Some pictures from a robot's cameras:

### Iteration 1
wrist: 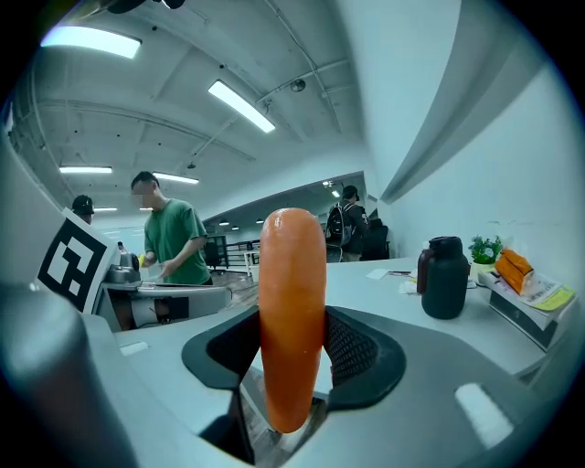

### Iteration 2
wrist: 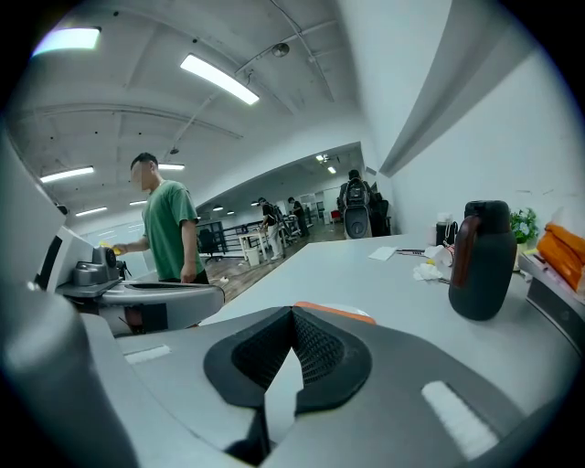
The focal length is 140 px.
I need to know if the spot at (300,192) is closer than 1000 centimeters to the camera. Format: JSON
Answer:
{"value": true}
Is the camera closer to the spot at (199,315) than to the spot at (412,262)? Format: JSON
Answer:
{"value": true}
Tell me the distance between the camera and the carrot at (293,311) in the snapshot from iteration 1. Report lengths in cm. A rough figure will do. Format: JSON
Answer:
{"value_cm": 8}
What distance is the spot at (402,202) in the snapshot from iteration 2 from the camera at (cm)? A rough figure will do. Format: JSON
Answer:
{"value_cm": 145}
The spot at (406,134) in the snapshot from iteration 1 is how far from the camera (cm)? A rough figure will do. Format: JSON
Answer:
{"value_cm": 64}
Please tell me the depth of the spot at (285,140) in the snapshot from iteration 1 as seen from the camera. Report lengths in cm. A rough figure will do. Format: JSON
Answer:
{"value_cm": 297}
